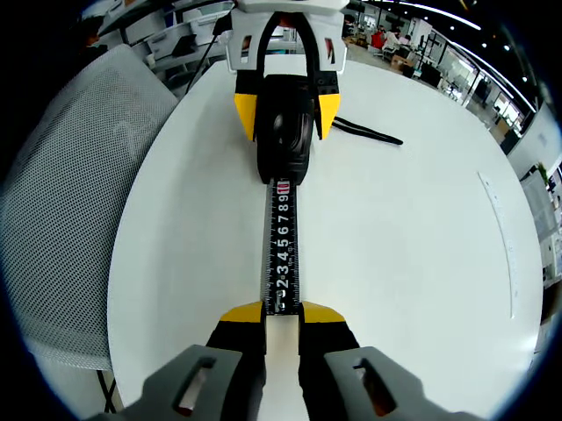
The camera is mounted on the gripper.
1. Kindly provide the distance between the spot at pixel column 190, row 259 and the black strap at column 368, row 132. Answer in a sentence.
The Euclidean distance from the spot at pixel column 190, row 259 to the black strap at column 368, row 132 measures 9.7 in.
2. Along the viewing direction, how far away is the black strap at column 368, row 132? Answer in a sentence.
From the lens, the black strap at column 368, row 132 is about 8.1 in away.
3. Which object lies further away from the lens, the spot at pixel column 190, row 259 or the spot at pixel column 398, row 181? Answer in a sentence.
Of the spot at pixel column 190, row 259 and the spot at pixel column 398, row 181, the more distant from the viewpoint is the spot at pixel column 398, row 181.
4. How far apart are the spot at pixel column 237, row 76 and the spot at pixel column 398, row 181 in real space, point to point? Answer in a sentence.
The estimated distance from the spot at pixel column 398, row 181 to the spot at pixel column 237, row 76 is 7.5 in.
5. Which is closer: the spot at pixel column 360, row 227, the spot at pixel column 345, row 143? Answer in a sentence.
Checking the spot at pixel column 360, row 227 against the spot at pixel column 345, row 143, the one with less depth is the spot at pixel column 360, row 227.
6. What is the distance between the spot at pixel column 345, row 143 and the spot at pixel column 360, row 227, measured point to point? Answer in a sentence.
Going straight from the spot at pixel column 345, row 143 to the spot at pixel column 360, row 227 covers 4.2 in.
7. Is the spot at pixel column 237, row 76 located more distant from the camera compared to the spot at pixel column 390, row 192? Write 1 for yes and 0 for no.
0
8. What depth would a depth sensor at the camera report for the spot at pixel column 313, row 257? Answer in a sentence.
The camera is separated from the spot at pixel column 313, row 257 by 5.5 in.
